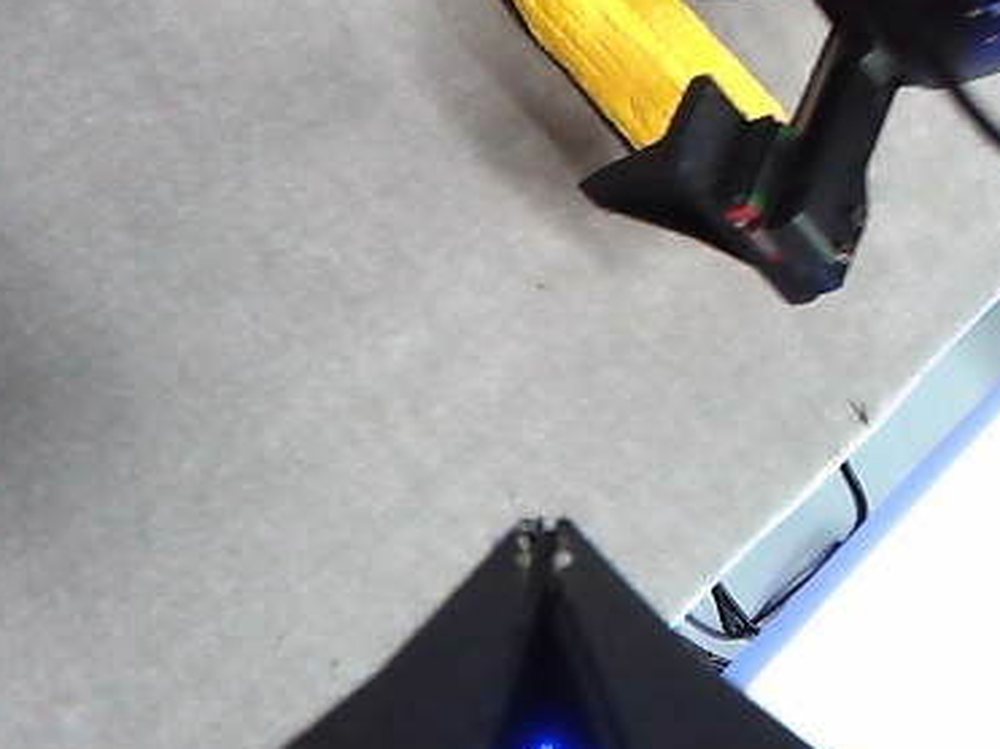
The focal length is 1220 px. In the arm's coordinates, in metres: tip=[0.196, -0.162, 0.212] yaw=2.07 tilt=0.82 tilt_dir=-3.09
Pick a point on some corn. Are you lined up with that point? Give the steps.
Corn: at (591, 6)
Where the gripper would land, going straight down: (198, 714)
Gap right in the picture ≈ 0.095 m
Gap up in the picture ≈ 0.210 m
Picture right, in the arm's axes = (cos(yaw), sin(yaw)) = (cos(2.07), sin(2.07)) = (-0.479, 0.878)
Picture up, in the arm's axes = (-sin(yaw), cos(yaw)) = (-0.878, -0.479)
Move = gap right · picture right + gap up · picture up = 0.095 · (-0.479, 0.878) + 0.210 · (-0.878, -0.479) = (-0.230, -0.017) m
Goal = tip + move = (0.196, -0.162) + (-0.230, -0.017) = (-0.034, -0.179) m
Length of the move = √((-0.230)² + (-0.017)²) = 0.231 m
Lined up (within 0.02 m)? 0.231 ≥ 0.02, so no
